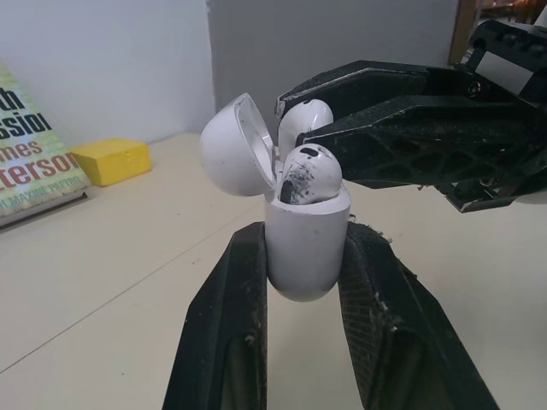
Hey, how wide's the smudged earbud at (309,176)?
1.3 cm
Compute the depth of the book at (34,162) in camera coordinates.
45.2 cm
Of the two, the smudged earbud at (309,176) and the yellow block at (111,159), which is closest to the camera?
the smudged earbud
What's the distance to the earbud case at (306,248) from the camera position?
7.5 cm
